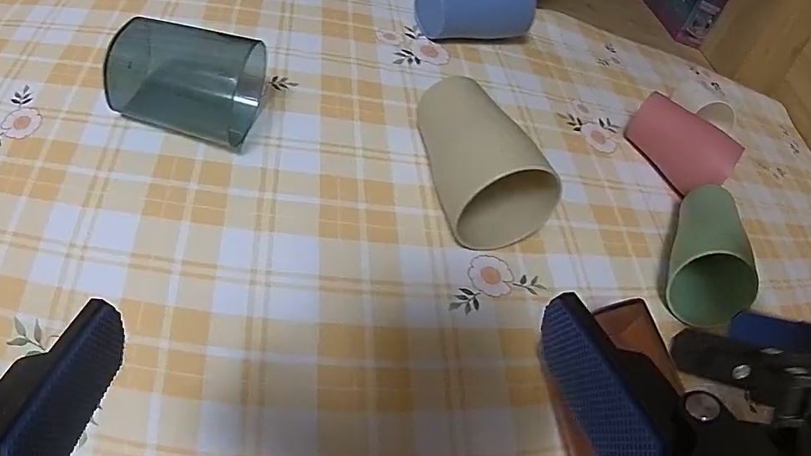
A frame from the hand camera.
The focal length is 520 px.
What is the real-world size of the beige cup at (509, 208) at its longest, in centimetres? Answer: About 12.1 cm
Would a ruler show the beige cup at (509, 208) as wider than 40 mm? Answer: Yes
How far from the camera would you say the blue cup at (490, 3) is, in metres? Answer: About 0.464 m
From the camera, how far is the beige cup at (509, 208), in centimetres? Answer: About 33.2 cm
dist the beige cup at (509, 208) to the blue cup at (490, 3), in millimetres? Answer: About 225 mm
